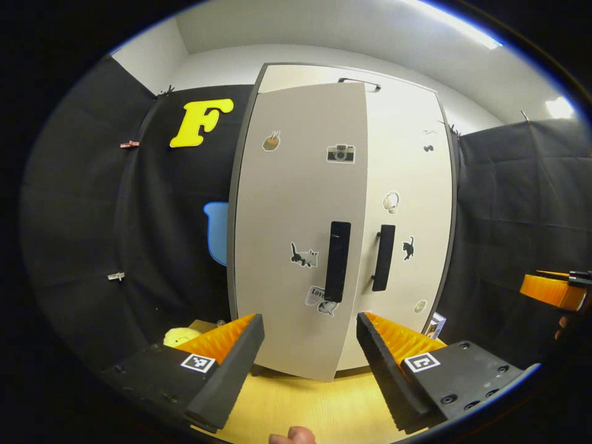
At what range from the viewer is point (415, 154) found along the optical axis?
1.140 feet

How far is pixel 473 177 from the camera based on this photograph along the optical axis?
2.671 ft

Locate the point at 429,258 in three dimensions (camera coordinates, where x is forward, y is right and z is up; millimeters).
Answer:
(349, 287, -91)

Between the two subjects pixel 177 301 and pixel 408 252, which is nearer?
pixel 408 252

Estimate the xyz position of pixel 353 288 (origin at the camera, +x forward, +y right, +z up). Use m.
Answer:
(0.306, 0.095, -0.128)

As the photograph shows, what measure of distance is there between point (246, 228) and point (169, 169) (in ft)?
2.345

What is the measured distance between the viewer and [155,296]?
72.6 cm

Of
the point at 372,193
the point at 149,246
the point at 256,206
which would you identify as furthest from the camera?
the point at 149,246

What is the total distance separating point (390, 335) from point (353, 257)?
0.707 feet

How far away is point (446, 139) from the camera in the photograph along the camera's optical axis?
356mm

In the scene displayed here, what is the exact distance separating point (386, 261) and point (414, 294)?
167 mm

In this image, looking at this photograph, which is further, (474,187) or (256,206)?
(474,187)

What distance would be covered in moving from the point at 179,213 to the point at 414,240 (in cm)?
89.9

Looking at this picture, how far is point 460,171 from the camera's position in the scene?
2.916 feet

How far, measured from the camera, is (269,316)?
36.8 cm

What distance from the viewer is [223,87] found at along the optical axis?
79.7 centimetres

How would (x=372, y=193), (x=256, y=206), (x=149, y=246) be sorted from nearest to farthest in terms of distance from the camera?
(x=372, y=193), (x=256, y=206), (x=149, y=246)

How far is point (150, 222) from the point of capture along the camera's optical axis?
0.740 m

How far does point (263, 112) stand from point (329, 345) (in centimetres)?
58.2

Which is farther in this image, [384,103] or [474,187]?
[474,187]

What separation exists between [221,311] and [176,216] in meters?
0.567

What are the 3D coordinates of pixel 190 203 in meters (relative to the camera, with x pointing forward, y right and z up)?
(0.807, -0.480, 0.097)

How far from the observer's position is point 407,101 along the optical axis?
35.3 centimetres
